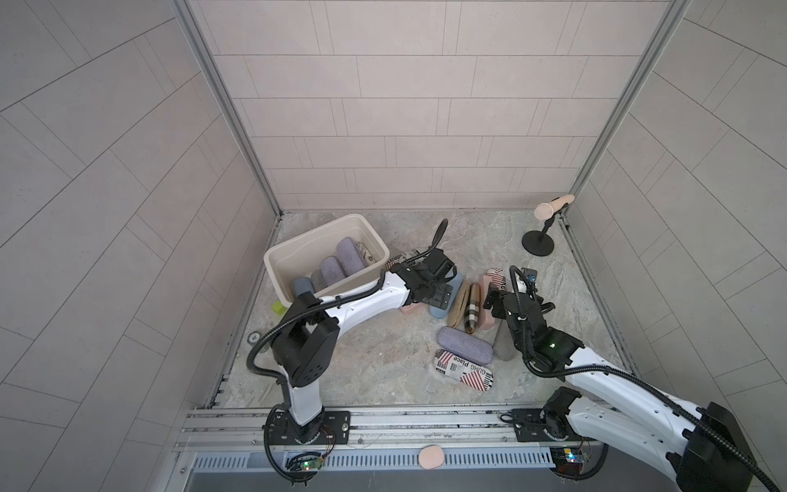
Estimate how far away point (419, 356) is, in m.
0.861
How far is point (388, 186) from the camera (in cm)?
118.1
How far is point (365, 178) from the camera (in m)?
1.150
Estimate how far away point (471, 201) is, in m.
1.248
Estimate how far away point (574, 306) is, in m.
0.956
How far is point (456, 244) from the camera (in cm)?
112.3
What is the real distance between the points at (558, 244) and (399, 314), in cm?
64.7
